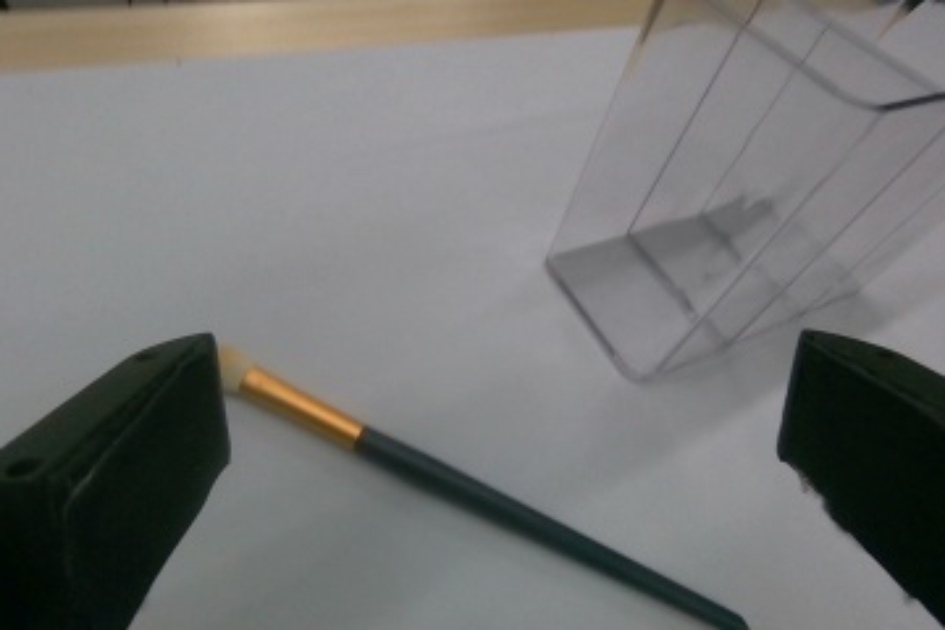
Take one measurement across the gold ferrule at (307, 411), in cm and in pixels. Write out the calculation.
Actual size ≈ 3.6 cm
Opposite edges: (245, 379), (357, 437)
Size in pixels = √((357 − 245)² + (437 − 379)²) = 126 px
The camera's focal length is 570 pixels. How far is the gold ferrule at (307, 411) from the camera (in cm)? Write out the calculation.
Depth = focal length × actual size ÷ size in pixels = 570 × 3.6 ÷ 126 = 16.3 cm
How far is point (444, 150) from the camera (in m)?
0.240
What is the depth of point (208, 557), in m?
0.132
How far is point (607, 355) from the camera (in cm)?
18.7
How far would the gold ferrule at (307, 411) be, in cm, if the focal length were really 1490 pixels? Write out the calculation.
Depth = focal length × actual size ÷ size in pixels = 1490 × 3.6 ÷ 126 = 42.6 cm
